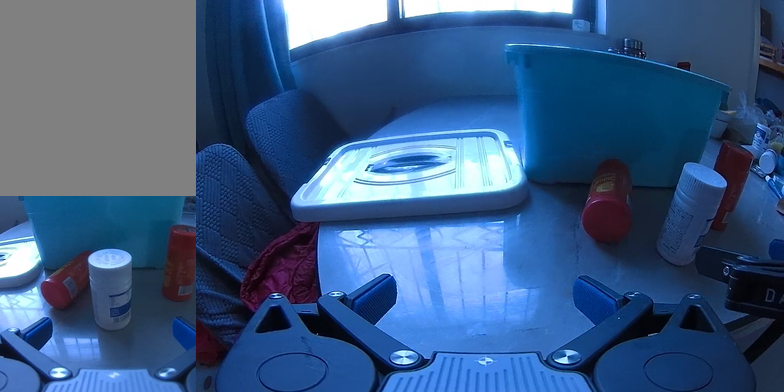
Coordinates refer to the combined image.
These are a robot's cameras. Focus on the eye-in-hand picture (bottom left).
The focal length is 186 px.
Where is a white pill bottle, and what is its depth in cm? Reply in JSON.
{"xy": [111, 287], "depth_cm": 18.8}
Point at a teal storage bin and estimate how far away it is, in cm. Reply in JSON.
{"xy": [96, 217], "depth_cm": 28.6}
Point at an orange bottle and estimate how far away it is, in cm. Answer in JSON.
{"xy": [65, 284], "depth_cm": 24.5}
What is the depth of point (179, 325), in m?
0.115
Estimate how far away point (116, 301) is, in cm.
19.9
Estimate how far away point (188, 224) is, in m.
0.607
